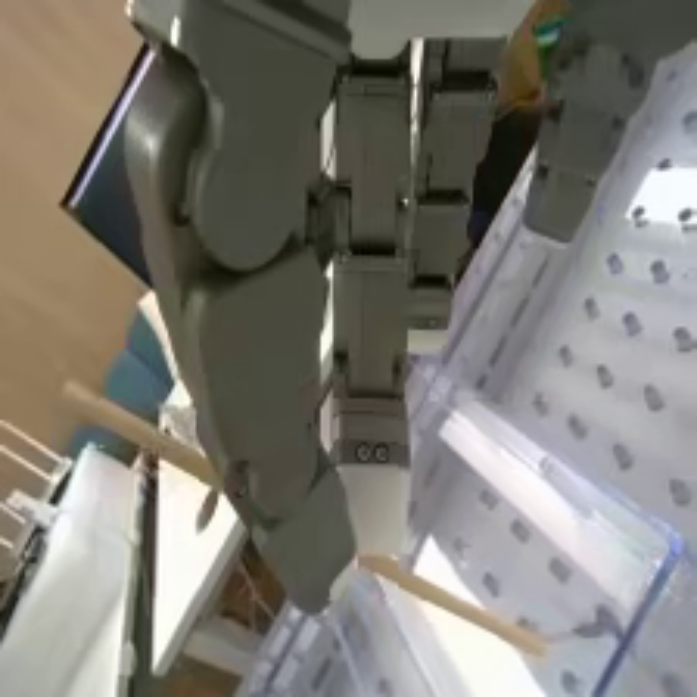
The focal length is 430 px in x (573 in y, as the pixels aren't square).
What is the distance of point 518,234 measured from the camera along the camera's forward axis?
0.288 metres

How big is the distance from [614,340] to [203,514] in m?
0.617

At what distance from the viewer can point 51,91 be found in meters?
2.077

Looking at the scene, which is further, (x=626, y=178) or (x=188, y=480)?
(x=188, y=480)

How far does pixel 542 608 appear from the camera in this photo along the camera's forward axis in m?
0.174

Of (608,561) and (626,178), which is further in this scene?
(626,178)

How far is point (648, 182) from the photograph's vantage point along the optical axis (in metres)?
0.227

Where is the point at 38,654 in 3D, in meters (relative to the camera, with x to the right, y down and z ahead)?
(-0.577, 0.427, 0.779)

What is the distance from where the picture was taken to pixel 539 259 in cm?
27.3

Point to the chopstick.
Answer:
[452,598]

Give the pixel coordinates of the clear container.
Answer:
[546,505]

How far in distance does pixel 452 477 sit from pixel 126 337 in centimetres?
253.6

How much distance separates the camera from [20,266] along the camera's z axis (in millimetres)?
2157

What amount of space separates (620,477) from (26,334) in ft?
8.989

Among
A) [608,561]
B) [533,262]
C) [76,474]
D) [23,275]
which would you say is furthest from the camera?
[23,275]

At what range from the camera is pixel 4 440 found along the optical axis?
2.267 m

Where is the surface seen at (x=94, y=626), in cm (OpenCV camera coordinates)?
(-50.0, 40.9, 81.8)

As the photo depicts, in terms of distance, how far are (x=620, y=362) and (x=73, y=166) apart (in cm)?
260.6

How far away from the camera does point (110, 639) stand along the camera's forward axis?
2.479ft
